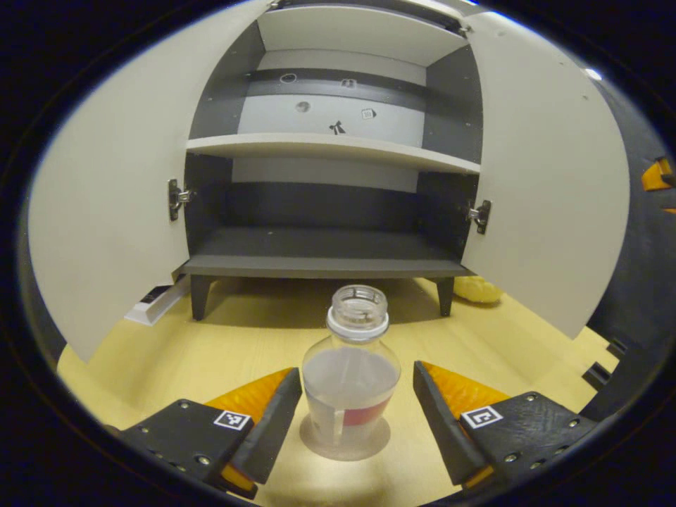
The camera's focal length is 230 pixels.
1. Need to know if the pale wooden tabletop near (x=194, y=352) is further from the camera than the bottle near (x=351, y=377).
Yes
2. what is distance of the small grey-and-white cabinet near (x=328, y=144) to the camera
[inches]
The depth is 10.7 in.
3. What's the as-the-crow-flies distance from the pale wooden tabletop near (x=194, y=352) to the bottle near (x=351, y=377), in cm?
The distance is about 27.2 cm.
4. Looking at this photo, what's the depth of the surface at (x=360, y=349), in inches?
4.2 in from the camera.
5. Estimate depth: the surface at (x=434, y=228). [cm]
Around 47.9 cm.
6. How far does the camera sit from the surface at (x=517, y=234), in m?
Looks like 0.248 m.
